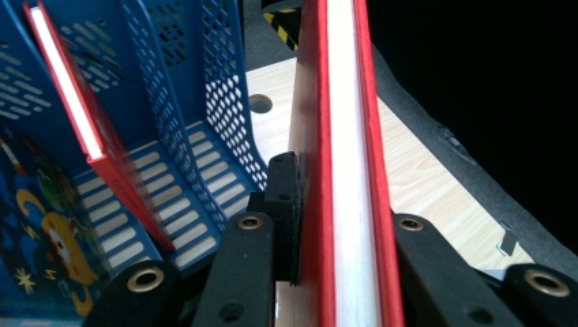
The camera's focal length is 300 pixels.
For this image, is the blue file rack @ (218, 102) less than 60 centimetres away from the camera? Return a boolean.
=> true
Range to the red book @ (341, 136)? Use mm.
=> 73 millimetres
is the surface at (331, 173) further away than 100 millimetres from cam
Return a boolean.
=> false
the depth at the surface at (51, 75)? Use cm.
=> 22.2 centimetres
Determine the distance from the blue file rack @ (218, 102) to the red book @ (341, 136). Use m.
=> 0.384 metres
